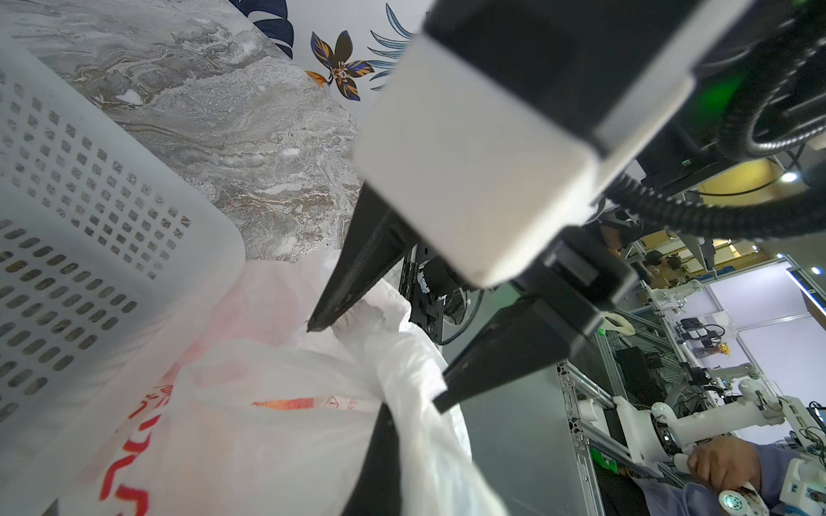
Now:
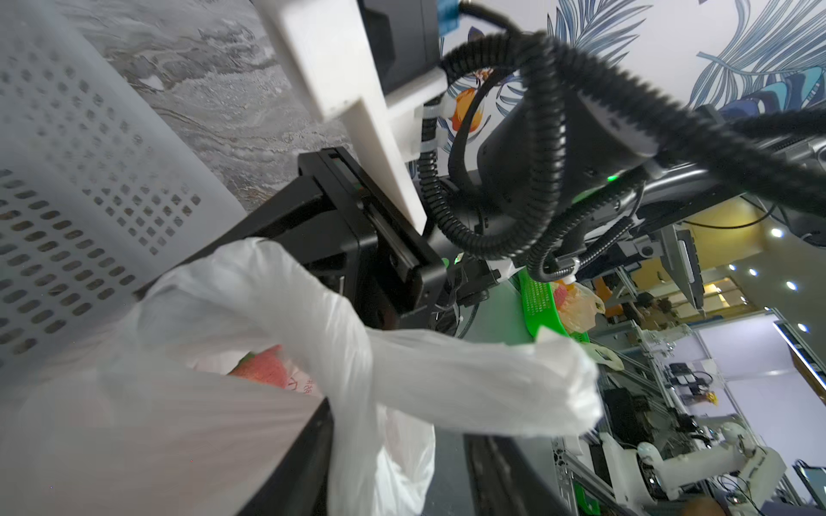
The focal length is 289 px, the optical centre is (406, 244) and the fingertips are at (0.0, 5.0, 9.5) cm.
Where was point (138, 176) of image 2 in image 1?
[127, 205]
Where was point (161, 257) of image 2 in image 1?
[159, 280]
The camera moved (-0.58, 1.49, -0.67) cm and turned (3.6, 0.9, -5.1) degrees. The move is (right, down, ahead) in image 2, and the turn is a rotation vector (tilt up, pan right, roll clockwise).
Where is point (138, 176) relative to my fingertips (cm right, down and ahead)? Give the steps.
Match in image 1: (127, 205)
Lens distortion: small, but non-square pixels can throw off triangulation
Estimated depth ≈ 21.7 cm
Right of the camera ≈ -20.1 cm
Down from the camera ≈ -4.8 cm
From the fingertips = (right, down, depth) − fingertips = (-20.1, -4.8, 21.7) − (0.0, 5.0, 9.5) = (-20.1, -9.8, 12.2) cm
Is that point where the fingertips would close? no
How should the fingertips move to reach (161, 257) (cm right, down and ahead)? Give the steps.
Match in image 1: (159, 280)
Lens distortion: small
Corrected for the turn = (159, 280) rotated by (-3.6, -0.9, 5.1) degrees = (146, 276)
Shift in y = 276 − 257 = 19 px
Pixels from centre = 276 − 244 = 32 px
Depth = (focal length × move down − pixels from centre × move ahead) / shift = (289 × 1.49 − 32 × (-0.67)) / 19 = (430.61 − (-21.44)) / 19 = 452.05 / 19 = 23.8 cm
Right of the camera = (x − centre x) × depth / focal length = (161 − 406) × 23.8 / 289 = -20.2 cm
Down from the camera = (y − centre y) × depth / focal length = (257 − 244) × 23.8 / 289 = 1.1 cm
From the fingertips = (right, down, depth) − fingertips = (-20.2, 1.1, 23.8) − (0.0, 5.0, 9.5) = (-20.2, -3.9, 14.3) cm
Is that point where the fingertips would close? no
